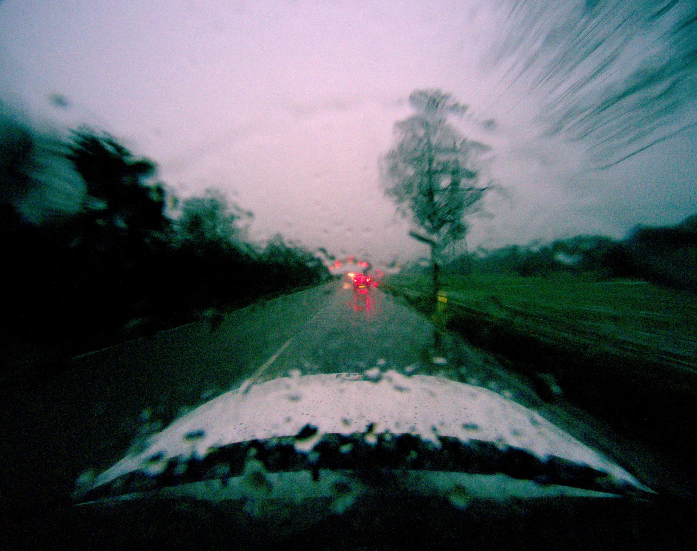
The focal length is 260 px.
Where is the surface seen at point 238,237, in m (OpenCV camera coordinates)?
(-14.10, -4.36, 31.98)

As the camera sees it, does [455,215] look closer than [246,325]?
No

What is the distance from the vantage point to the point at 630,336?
11.7 metres

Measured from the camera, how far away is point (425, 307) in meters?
11.9

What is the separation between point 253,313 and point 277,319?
2276 mm

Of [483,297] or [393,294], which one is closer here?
[393,294]

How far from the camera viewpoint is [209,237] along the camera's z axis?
2122cm

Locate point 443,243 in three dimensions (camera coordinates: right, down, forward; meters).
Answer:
(5.97, -1.97, 17.22)

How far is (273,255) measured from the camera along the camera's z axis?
36.0 meters

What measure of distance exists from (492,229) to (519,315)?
18.4 feet

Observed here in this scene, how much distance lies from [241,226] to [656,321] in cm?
3403

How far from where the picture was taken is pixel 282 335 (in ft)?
22.4

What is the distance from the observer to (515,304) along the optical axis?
2304 centimetres

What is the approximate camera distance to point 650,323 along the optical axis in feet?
46.6

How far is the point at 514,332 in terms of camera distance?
740 cm

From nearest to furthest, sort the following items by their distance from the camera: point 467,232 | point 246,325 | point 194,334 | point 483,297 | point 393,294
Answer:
point 194,334, point 246,325, point 467,232, point 393,294, point 483,297

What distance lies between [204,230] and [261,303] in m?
9.31

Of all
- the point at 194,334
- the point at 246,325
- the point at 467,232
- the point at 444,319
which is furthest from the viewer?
the point at 467,232

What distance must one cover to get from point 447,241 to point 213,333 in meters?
14.7

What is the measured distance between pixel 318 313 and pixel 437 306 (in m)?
4.73

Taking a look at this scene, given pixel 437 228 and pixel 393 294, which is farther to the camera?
pixel 393 294

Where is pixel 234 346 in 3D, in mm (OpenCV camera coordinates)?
(-2641, 1590, 5772)

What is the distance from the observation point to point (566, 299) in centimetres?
2650
